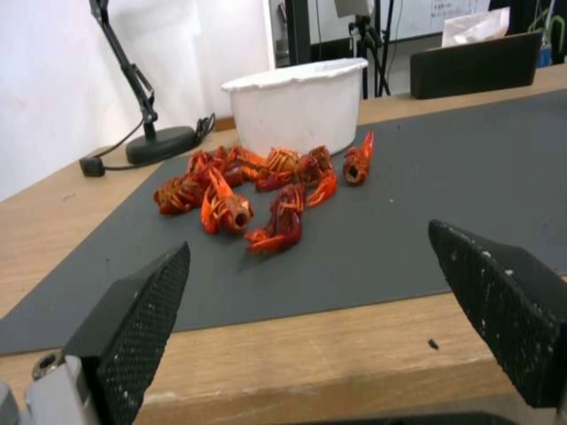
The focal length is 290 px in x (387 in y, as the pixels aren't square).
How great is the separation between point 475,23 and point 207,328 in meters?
0.746

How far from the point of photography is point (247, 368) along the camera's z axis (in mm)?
162

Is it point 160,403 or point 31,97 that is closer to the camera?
point 160,403

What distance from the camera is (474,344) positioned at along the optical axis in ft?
0.495

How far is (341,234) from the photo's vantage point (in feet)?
0.832

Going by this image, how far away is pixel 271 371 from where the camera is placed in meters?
0.159

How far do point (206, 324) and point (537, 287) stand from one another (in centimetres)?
17.1

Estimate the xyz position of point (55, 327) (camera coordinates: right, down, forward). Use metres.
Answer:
(-0.168, 0.063, 0.215)

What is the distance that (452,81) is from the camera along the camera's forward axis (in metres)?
0.615

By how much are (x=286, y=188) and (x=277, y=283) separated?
0.285 ft

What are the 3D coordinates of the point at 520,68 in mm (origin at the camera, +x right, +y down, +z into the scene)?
(500, -229, 584)

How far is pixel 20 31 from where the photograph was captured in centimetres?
67.6

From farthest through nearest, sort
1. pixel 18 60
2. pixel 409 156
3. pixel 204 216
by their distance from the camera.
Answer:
1. pixel 18 60
2. pixel 409 156
3. pixel 204 216

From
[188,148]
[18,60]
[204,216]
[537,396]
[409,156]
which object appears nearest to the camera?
[537,396]

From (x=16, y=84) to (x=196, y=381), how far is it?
0.877m

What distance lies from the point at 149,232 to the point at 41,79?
0.656 meters

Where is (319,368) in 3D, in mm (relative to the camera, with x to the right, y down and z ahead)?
(22, 62, 155)

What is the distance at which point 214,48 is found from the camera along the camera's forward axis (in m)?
0.666

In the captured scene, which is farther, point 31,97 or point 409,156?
point 31,97

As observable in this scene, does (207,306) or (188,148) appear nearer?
(207,306)

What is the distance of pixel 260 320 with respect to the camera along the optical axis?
189 mm

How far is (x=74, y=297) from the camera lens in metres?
0.241

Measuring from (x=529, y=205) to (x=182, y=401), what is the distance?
29.0 cm
